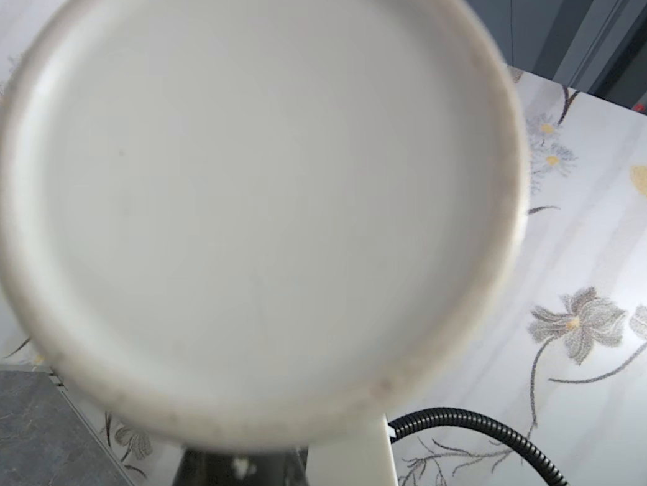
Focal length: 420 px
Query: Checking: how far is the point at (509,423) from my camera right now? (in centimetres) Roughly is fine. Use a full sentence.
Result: The point at (509,423) has a depth from the camera of 69 centimetres.
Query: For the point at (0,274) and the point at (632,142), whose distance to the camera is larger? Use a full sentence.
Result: Between the point at (0,274) and the point at (632,142), the object deeper in the scene is the point at (632,142).
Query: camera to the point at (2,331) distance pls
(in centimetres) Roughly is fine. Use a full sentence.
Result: The camera sees the point at (2,331) at a depth of 65 centimetres.
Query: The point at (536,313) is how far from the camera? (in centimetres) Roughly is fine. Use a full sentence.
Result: In camera coordinates, the point at (536,313) has a depth of 72 centimetres.
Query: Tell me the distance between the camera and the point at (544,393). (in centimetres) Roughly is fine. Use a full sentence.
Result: From the lens, the point at (544,393) is about 70 centimetres away.
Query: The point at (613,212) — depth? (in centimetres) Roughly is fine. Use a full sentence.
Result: The range from the camera to the point at (613,212) is 75 centimetres.
